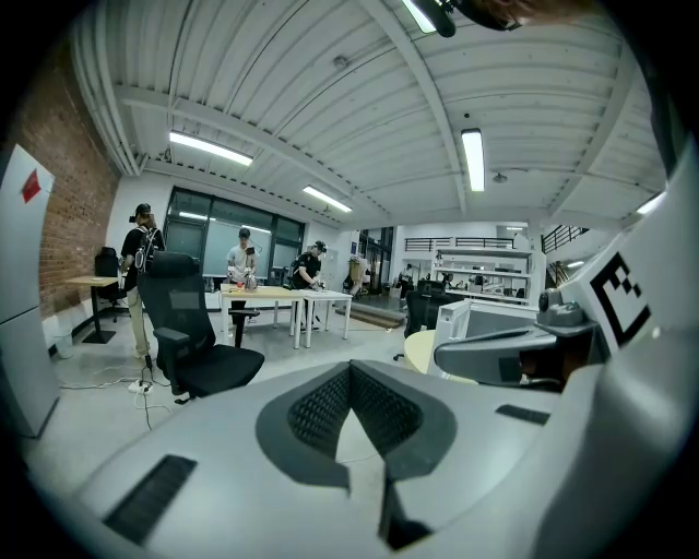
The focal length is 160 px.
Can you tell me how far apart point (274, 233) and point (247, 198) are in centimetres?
113.4

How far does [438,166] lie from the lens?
205.7cm

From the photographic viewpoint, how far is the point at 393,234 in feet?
17.373

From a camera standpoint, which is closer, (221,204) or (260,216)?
(221,204)

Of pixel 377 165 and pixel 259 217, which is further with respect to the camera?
pixel 259 217

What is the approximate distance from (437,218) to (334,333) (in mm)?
3464

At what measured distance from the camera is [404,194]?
10.272ft

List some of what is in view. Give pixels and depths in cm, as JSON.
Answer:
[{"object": "microwave", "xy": [481, 324], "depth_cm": 57.8}]

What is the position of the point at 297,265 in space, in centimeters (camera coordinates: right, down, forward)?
(-81.6, -23.1, 257.2)

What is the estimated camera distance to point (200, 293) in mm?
951

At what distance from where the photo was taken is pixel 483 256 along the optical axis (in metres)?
2.868

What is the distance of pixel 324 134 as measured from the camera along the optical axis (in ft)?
5.730

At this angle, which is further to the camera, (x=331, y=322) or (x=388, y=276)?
(x=388, y=276)

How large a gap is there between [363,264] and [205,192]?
475.5cm

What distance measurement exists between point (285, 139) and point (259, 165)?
90.9 cm

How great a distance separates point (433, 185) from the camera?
2585 mm

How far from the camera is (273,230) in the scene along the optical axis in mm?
4055

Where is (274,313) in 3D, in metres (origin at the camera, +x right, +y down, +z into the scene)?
(-1.299, 0.594, 2.733)
